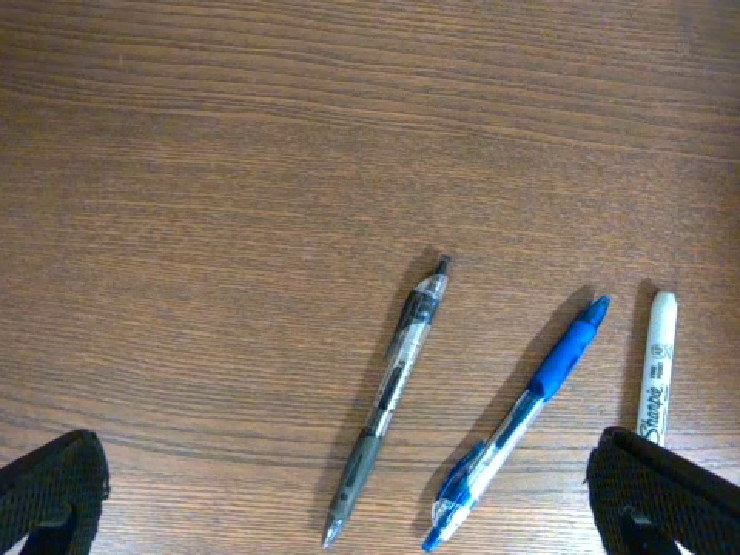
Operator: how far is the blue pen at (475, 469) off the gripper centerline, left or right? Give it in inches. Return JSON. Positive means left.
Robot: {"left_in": -2.2}
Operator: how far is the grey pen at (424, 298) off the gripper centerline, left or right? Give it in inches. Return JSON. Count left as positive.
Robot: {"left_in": -1.3}
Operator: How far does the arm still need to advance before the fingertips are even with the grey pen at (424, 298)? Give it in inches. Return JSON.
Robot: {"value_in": 5.2}
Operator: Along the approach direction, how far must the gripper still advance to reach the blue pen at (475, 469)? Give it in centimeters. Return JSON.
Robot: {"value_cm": 9.8}
